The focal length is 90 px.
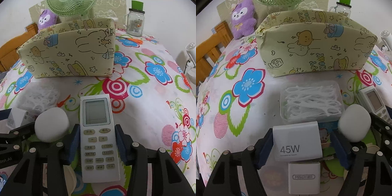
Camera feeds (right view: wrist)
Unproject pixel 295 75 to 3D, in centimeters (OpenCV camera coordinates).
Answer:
(0.1, -4.3, 17.3)

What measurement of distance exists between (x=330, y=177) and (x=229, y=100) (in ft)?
0.782

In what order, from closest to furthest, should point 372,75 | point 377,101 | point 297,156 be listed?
point 297,156 < point 377,101 < point 372,75

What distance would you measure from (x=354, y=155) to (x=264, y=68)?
214 millimetres

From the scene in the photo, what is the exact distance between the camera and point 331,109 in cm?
11.5

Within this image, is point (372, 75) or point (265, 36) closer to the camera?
point (265, 36)

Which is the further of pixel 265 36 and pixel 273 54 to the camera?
pixel 273 54

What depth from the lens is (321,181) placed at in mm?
88

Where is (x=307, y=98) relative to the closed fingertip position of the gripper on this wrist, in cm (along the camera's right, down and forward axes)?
(0.8, -4.5, 0.3)

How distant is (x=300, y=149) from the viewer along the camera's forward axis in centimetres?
9.1

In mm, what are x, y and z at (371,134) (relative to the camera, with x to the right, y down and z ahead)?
(126, 58, 102)

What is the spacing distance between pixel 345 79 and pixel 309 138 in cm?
13.5

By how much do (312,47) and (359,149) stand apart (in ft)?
0.446

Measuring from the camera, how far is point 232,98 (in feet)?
0.553

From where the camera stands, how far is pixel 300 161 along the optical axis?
0.092 meters

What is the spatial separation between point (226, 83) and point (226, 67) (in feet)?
0.267

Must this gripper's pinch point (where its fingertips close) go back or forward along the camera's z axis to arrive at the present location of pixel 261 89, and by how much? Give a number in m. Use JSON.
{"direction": "forward", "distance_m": 0.041}

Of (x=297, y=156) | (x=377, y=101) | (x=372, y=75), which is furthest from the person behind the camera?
(x=372, y=75)

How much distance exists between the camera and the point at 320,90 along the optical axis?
0.134 meters

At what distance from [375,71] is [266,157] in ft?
0.971

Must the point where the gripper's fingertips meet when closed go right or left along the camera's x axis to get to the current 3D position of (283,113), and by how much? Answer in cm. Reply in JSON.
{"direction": "left", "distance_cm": 2.5}

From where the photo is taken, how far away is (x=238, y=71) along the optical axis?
20.4 centimetres

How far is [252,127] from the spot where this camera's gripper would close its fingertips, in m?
0.081

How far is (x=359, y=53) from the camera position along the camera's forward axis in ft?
0.397

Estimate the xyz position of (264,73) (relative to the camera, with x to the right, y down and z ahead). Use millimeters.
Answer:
(-62, -54, 187)

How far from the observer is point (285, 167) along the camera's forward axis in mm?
105

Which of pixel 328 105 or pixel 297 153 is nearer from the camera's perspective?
pixel 297 153
